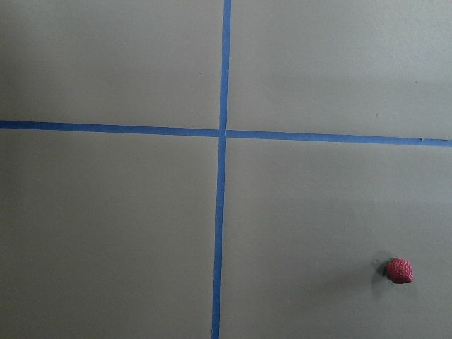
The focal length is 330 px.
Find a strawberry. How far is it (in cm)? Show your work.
Location: (399, 268)
Endpoints: (399, 258), (399, 283)
Size in pixels = 283 − 258 = 25 px
Actual size ≈ 3.0 cm
Depth = focal length × actual size / size in pixels = 330 × 3.0 / 25 = 39.6 cm
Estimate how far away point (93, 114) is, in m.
0.43
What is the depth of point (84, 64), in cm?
43.0
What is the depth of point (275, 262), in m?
0.42
